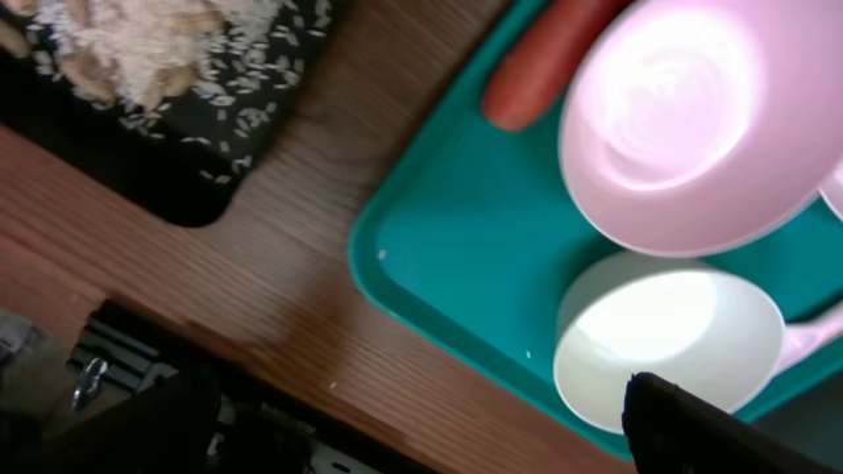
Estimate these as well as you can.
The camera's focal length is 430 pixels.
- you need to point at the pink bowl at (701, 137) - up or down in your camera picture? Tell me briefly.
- Up.
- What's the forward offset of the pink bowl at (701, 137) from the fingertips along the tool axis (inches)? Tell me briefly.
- Roughly 5.7 inches ahead of the tips.
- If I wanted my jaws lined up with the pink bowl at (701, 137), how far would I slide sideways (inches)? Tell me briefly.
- It's 5.6 inches right.
